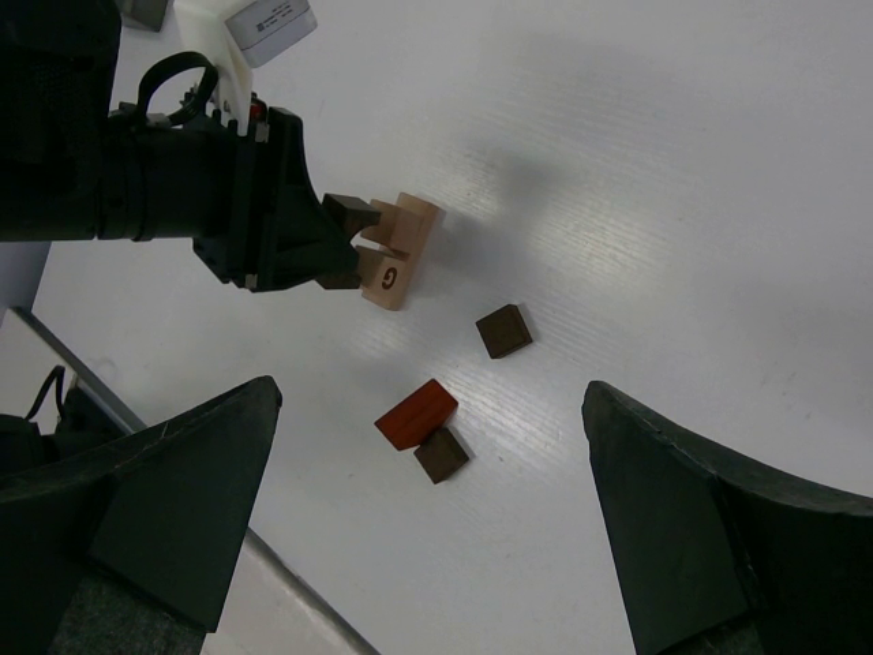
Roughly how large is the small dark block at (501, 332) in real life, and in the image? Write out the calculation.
True size ≈ 3.2 cm
Opposite edges: (483, 341), (524, 322)
Size in the image = sqrt((524 - 483)^2 + (341 - 322)^2) = 45 px
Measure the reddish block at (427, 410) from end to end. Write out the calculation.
True size ≈ 5.7 cm
Opposite edges: (389, 440), (448, 394)
Size in the image = sqrt((448 - 389)^2 + (440 - 394)^2) = 75 px
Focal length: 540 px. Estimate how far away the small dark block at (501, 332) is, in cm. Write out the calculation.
Distance = focal length * true size / size in the image = 540 * 3.2 / 45 = 38.4 cm
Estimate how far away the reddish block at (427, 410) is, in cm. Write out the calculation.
Distance = focal length * true size / size in the image = 540 * 5.7 / 75 = 41.0 cm
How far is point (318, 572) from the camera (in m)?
0.46
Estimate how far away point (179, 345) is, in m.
0.56
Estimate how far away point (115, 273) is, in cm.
62.5
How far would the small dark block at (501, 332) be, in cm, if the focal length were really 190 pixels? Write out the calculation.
Distance = focal length * true size / size in the image = 190 * 3.2 / 45 = 13.5 cm
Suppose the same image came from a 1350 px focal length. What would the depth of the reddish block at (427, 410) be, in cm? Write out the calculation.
Distance = focal length * true size / size in the image = 1350 * 5.7 / 75 = 102.6 cm
